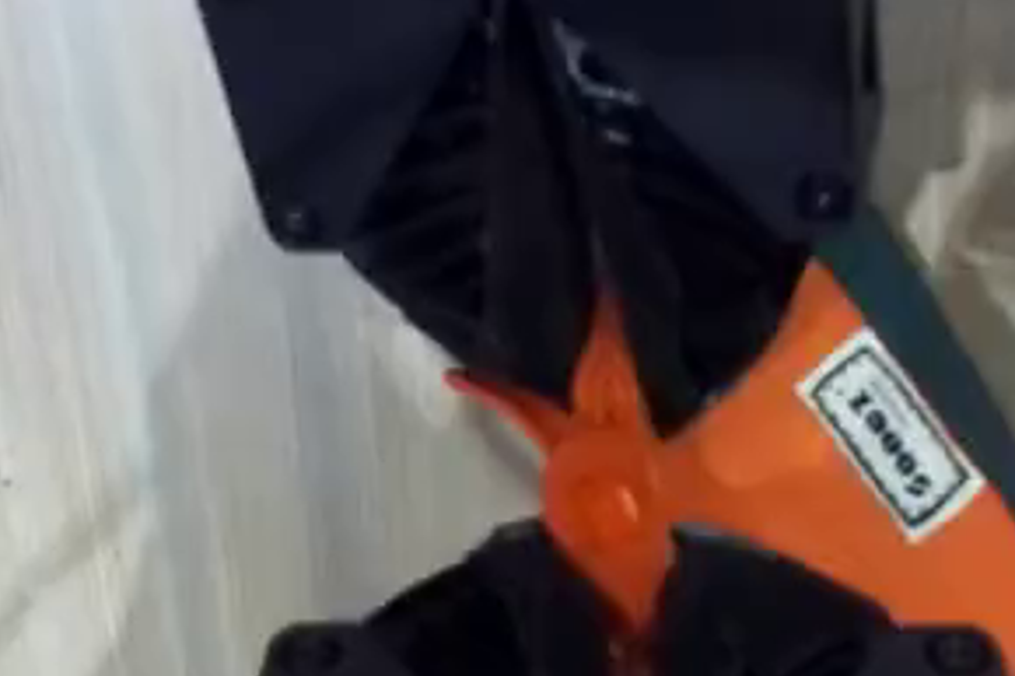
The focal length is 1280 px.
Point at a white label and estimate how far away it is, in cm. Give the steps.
Location: (862, 397)
Opposite edges: (830, 354), (952, 516)
Size in the image = sqrt((952 - 830)^2 + (516 - 354)^2) = 203 px
Real size ≈ 3.7 cm
Depth = focal length * real size / size in the image = 1280 * 3.7 / 203 = 23.3 cm
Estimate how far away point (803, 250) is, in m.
0.17
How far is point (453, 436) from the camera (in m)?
0.32
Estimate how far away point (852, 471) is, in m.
0.23
